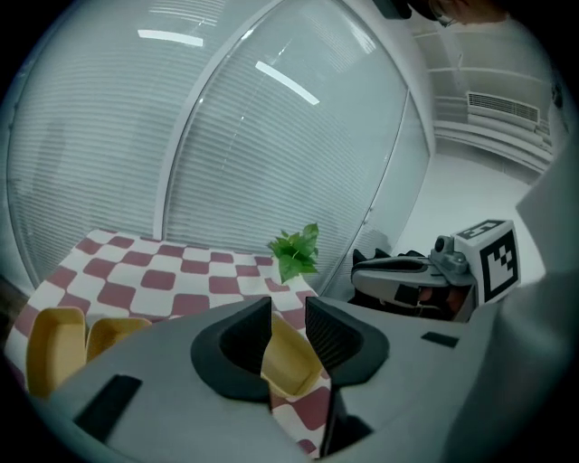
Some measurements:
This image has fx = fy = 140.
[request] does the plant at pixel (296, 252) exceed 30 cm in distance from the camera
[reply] yes
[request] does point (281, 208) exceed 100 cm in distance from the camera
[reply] no
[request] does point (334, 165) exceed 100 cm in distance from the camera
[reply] no
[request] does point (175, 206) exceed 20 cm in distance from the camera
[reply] yes
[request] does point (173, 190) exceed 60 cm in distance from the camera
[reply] no
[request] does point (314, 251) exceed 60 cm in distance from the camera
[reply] no
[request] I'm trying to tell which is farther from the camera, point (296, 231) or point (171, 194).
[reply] Point (296, 231).
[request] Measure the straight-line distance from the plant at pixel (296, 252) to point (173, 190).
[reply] Looks like 45.5 cm.
